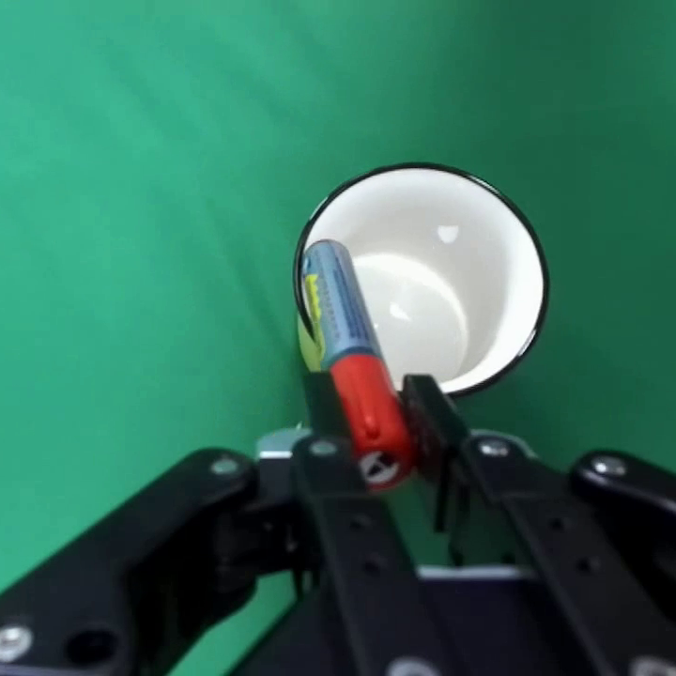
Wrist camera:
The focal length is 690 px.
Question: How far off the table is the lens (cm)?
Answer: about 33.2cm

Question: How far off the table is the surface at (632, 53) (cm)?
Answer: about 0.0cm

